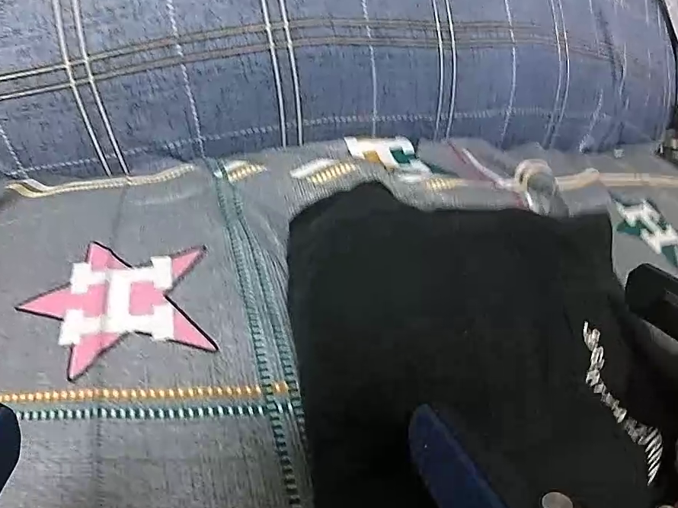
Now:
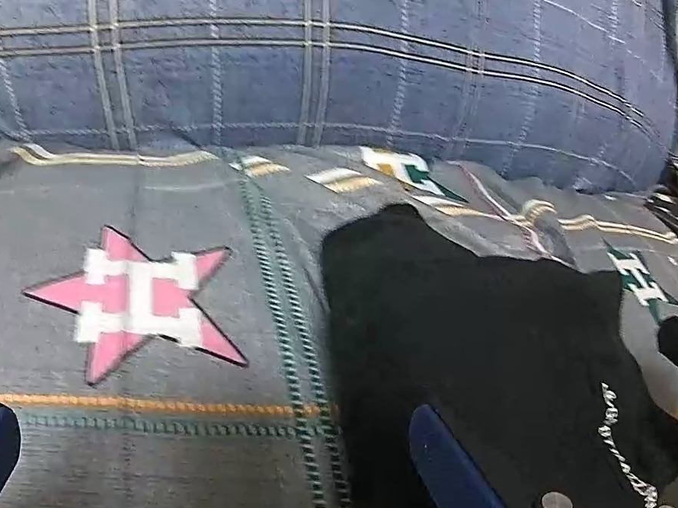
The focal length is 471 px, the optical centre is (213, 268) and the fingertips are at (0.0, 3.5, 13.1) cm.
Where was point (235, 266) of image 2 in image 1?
[209, 263]
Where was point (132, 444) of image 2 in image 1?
[106, 430]
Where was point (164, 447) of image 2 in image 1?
[135, 431]
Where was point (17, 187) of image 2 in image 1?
[13, 218]
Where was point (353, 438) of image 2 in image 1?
[320, 411]
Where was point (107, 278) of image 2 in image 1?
[90, 287]
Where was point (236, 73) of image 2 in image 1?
[207, 86]
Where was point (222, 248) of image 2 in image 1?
[197, 248]
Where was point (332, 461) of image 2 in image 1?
[301, 436]
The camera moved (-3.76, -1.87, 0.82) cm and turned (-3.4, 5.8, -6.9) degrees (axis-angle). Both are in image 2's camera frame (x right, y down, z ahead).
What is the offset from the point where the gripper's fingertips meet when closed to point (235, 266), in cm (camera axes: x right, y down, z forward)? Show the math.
Match in image 1: (209, 263)
Lens distortion: small
Corrected for the turn = (209, 263) rotated by (3.4, -5.8, 6.9) degrees = (163, 232)
Shift in x = 163 - 235 = -72 px
Pixels from centre = 163 - 213 = -50 px
Depth = (focal length * move right - pixels from centre * move ahead) / shift = (471 * (-3.76) - (-50) * 0.82) / (-72) = (-1770.96 - (-41)) / (-72) = -1729.96 / (-72) = 24.0 cm
Right of the camera = (x - centre x) * depth / focal length = (235 - 213) * 24.0 / 471 = 1.1 cm
Down from the camera = (y - centre y) * depth / focal length = (266 - 268) * 24.0 / 471 = -0.1 cm
Offset = (right, down, depth) - fingertips = (1.1, -0.1, 24.0) - (0.0, 3.5, 13.1) = (1.1, -3.6, 10.9) cm
If I closed now, would that point be between the fingertips? no
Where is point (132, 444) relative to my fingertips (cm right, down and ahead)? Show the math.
Match in image 1: (106, 430)
Lens distortion: small
Corrected for the turn = (106, 430) rotated by (3.4, -5.8, 6.9) degrees = (40, 387)
Shift in x = 40 - 132 = -92 px
Pixels from centre = 40 - 213 = -173 px
Depth = (focal length * move right - pixels from centre * move ahead) / shift = (471 * (-3.76) - (-173) * 0.82) / (-92) = (-1770.96 - (-141.86)) / (-92) = -1629.1 / (-92) = 17.7 cm
Right of the camera ≈ -3.2 cm
Down from the camera ≈ 7.1 cm
Offset = (right, down, depth) - fingertips = (-3.2, 7.1, 17.7) - (0.0, 3.5, 13.1) = (-3.2, 3.6, 4.6) cm
If I closed now, would that point be between the fingertips? no
